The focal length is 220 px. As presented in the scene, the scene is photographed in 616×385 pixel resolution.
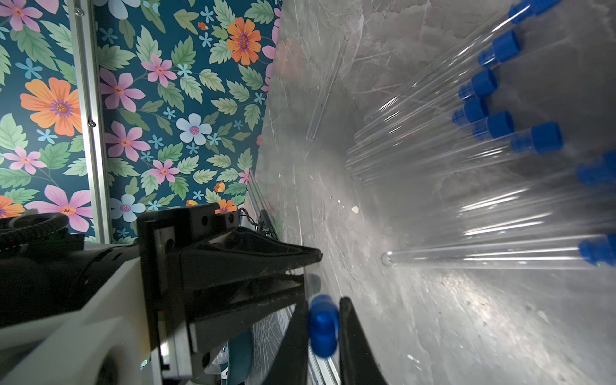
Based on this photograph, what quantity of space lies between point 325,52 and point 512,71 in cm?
26.8

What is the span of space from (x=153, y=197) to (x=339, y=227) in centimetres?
66.9

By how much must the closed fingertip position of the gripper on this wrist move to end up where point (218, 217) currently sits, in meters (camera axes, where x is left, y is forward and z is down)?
(0.082, 0.081, -0.028)

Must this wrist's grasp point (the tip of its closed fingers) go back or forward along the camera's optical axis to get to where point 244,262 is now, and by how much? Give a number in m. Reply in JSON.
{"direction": "forward", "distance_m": 0.038}

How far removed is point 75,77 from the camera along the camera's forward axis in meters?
0.486

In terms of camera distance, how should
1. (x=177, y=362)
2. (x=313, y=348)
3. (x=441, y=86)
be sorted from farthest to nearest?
1. (x=441, y=86)
2. (x=177, y=362)
3. (x=313, y=348)

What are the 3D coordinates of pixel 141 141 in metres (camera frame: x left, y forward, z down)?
(0.492, 0.599, -0.119)

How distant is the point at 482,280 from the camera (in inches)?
5.98

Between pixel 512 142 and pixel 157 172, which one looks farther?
pixel 157 172

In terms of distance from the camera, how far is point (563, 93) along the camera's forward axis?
0.122 m

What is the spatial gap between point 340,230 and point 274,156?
0.301m

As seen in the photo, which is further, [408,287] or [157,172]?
[157,172]

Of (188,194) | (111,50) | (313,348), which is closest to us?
(313,348)

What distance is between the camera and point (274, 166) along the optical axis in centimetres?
53.2

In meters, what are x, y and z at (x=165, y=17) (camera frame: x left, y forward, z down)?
(0.360, 0.507, -0.373)

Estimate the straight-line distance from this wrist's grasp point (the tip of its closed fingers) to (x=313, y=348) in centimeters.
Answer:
2.9

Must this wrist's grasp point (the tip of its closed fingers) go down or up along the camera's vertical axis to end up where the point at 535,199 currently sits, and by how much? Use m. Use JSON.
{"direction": "up", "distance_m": 0.044}

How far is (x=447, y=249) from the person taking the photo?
6.81 inches

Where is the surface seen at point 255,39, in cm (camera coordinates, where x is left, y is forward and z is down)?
(17.0, 58.6, -37.6)

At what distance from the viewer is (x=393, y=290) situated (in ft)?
0.709

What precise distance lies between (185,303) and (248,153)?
2.085 ft

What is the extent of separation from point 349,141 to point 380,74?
79mm

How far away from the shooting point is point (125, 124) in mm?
569

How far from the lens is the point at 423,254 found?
0.190m

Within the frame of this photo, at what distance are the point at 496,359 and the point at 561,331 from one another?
0.140ft

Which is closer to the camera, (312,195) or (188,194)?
(312,195)

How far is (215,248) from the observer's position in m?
0.134
